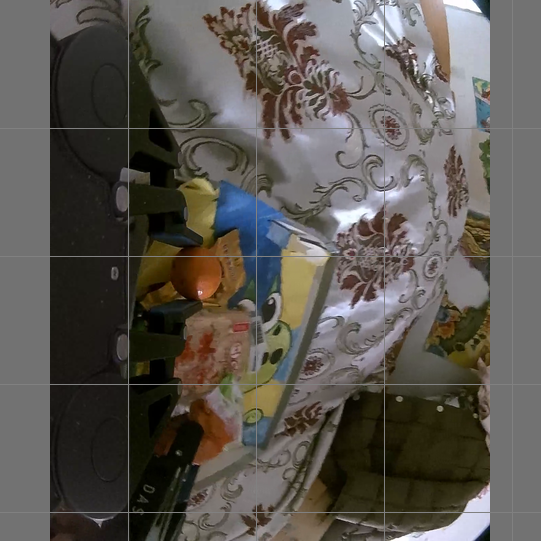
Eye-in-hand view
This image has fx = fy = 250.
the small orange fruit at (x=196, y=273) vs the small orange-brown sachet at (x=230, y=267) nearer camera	small orange fruit
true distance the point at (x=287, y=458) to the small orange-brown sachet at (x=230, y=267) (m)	0.447
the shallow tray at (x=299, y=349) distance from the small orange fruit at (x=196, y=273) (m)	0.256
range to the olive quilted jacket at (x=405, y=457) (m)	0.439
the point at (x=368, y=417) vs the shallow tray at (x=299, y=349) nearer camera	shallow tray at (x=299, y=349)
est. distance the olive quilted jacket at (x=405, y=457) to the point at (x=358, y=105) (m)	0.750
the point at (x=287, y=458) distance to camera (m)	0.425
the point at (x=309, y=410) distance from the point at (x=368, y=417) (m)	0.243
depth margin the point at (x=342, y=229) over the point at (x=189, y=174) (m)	0.142
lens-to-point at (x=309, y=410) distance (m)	0.465
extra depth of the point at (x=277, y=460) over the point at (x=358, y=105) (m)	0.167
